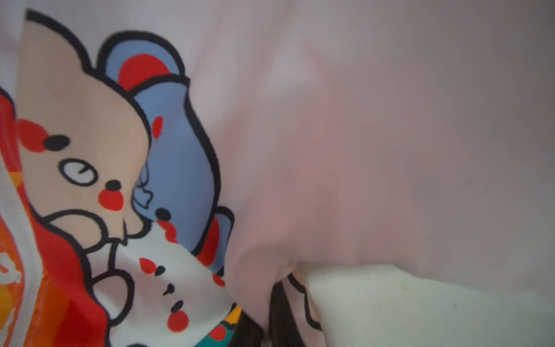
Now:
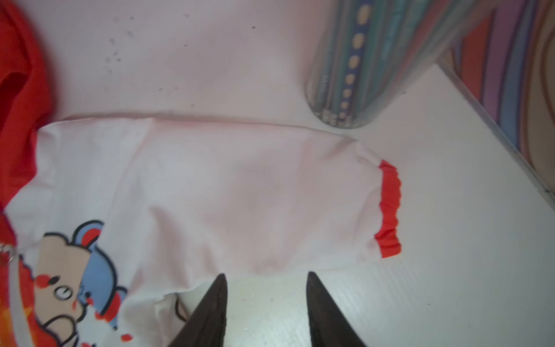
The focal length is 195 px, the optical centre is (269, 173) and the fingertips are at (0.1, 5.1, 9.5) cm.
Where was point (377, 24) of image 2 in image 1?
out of view
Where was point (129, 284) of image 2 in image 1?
[238, 208]
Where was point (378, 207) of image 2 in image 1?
out of view
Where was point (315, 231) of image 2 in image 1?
out of view
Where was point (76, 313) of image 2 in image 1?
[120, 220]
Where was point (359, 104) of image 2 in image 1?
out of view
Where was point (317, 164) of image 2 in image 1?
out of view
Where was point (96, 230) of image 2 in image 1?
[158, 64]
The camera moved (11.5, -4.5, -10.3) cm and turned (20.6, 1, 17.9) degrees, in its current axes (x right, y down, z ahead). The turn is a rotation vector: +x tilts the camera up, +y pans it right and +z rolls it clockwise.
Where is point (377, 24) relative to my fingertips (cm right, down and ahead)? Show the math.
Match in image 1: out of view, so can't triangulate
Estimated depth ≈ 10.9 cm
Right of the camera ≈ 6.1 cm
Down from the camera ≈ -7.8 cm
From the fingertips = (right, down, depth) - fingertips = (6.1, -7.8, 10.9) - (0.1, 5.1, 9.5) = (6.0, -12.9, 1.4) cm
Between the fingers? no
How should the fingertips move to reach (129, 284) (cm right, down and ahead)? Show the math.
Match in image 1: (238, 208)
Lens distortion: small
With the camera's turn undone = (238, 208) rotated by (-20.6, -1, -17.9) degrees = (256, 298)
Parallax in x = 256 - 129 = 127 px
Pixels from centre = 256 - 269 = -13 px
Depth = (focal length * move right - pixels from centre * move ahead) / parallax = (195 * 11.5 - (-13) * (-10.3)) / 127 = (2242.5 - 133.9) / 127 = 2108.6 / 127 = 16.6 cm
Right of the camera ≈ -12.0 cm
Down from the camera ≈ 8.9 cm
From the fingertips = (right, down, depth) - fingertips = (-12.0, 8.9, 16.6) - (0.1, 5.1, 9.5) = (-12.1, 3.8, 7.1) cm
Between the fingers? no
